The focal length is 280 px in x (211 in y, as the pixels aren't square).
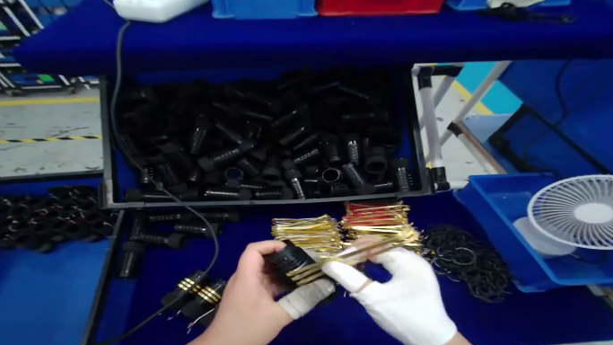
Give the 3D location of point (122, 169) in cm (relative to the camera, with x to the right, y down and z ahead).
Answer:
(-36.1, -0.5, 52.0)

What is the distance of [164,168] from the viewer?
21.62 inches

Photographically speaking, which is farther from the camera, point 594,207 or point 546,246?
point 546,246

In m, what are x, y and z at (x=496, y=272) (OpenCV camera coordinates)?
(0.340, 0.242, 0.509)

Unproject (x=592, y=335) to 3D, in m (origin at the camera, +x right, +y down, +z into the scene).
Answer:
(0.505, 0.385, 0.495)

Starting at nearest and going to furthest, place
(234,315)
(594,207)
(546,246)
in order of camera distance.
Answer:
(234,315)
(594,207)
(546,246)

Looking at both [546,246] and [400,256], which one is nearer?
[400,256]

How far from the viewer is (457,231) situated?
1.962ft

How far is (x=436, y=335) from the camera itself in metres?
0.214

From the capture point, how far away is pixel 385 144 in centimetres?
62.5

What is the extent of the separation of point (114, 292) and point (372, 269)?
51.0 centimetres

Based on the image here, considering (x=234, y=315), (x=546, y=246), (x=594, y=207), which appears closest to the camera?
(x=234, y=315)

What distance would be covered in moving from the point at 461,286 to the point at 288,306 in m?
0.422

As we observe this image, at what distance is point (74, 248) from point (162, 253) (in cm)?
35.0

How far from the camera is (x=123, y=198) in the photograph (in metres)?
0.504

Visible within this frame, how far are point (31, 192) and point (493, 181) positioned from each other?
3.676 feet

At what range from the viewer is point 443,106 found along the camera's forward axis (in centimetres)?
289.4

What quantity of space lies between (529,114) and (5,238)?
1.317 m

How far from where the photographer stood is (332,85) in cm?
60.8

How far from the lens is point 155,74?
0.572 metres

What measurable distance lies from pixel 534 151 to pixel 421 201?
28.4 cm

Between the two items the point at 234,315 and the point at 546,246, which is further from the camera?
the point at 546,246

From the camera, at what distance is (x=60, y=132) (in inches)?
93.83
